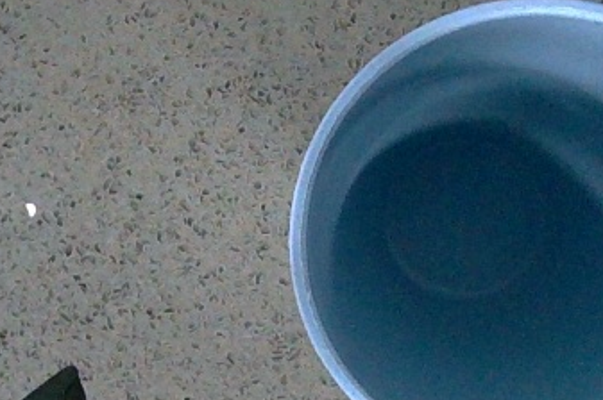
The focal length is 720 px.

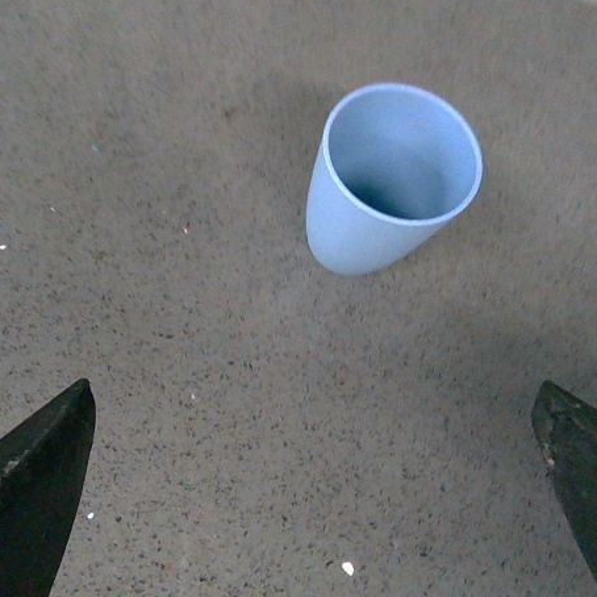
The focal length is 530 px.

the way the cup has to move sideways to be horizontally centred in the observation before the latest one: left.
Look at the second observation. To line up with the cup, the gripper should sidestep right.
